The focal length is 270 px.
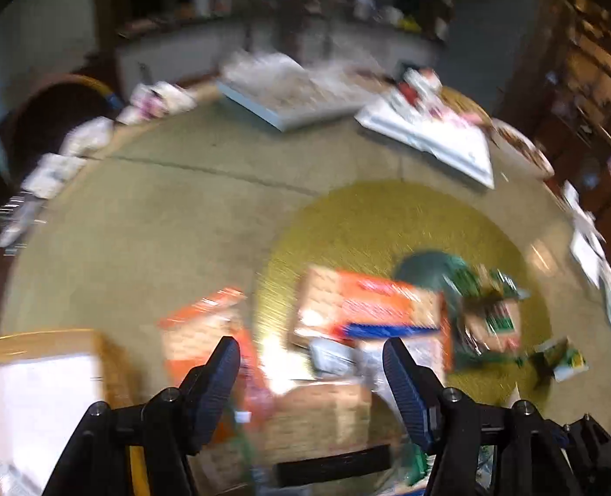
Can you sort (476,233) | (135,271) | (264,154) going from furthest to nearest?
1. (264,154)
2. (476,233)
3. (135,271)

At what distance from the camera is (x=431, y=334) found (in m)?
0.149

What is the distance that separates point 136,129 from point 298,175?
327 millimetres

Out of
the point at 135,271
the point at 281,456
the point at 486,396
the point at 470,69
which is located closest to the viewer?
the point at 281,456

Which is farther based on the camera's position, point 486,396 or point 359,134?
point 359,134

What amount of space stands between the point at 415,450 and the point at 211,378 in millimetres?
115

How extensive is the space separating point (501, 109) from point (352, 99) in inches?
48.42

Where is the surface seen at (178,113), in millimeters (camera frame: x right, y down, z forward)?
(-229, -248, 408)

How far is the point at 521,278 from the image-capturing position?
24.6cm

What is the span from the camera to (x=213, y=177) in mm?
311

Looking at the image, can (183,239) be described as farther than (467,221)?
No

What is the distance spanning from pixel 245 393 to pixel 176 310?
12.1 cm

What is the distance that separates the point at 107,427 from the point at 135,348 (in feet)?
0.528

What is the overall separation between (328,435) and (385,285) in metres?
0.114

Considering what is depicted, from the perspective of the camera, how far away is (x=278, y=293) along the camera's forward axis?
21.0 centimetres

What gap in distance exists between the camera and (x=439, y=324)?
0.575 ft

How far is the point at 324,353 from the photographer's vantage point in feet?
0.511

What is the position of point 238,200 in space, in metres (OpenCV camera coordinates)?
(-0.074, -0.053, 0.291)

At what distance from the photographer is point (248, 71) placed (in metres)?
0.393

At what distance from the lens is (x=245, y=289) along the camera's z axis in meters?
0.230

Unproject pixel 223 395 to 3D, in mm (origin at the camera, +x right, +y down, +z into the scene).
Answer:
(-33, 57, 91)

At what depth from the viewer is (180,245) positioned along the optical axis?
251 mm
